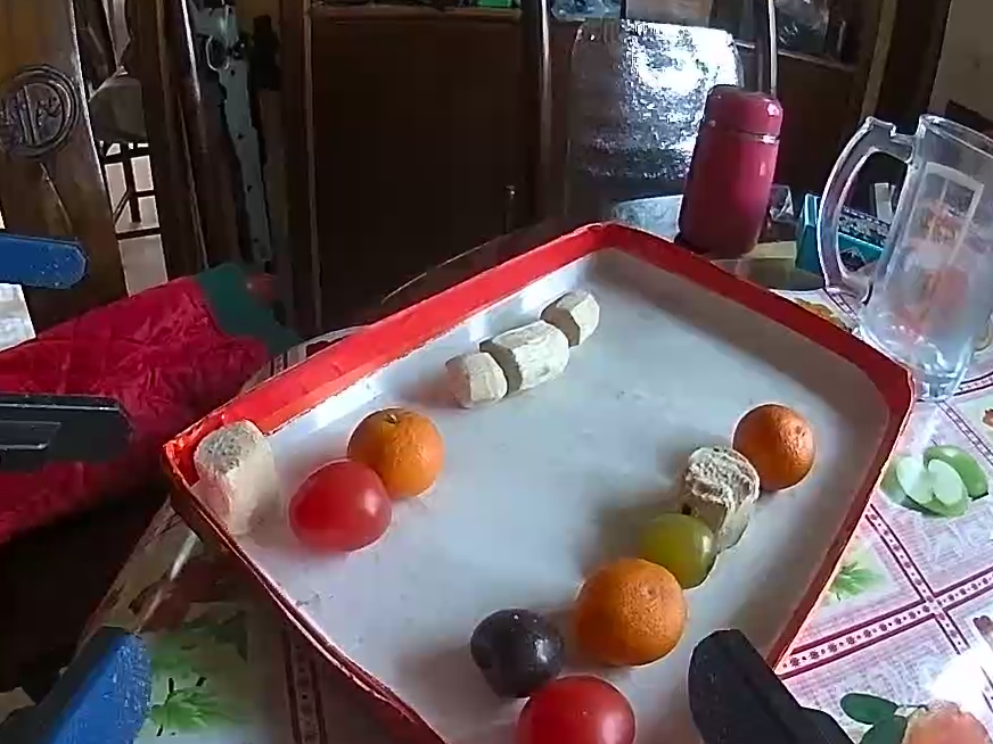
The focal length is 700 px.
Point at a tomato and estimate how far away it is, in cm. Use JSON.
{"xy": [575, 730], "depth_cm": 16.8}
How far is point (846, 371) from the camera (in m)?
0.32
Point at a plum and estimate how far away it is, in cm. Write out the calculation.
Pixel: (515, 651)
Edges: (482, 675), (552, 624)
Size in pixels = √((552 − 482)² + (675 − 624)²) = 87 px
Actual size ≈ 2.5 cm
Distance from the camera = focal length × actual size ÷ size in pixels = 700 × 2.5 ÷ 87 = 20.1 cm
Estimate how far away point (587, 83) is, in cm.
68.8
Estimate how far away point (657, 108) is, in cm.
69.6
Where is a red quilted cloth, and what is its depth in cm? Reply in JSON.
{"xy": [129, 345], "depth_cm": 67.3}
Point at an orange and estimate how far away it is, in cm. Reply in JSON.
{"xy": [629, 611], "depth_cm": 19.7}
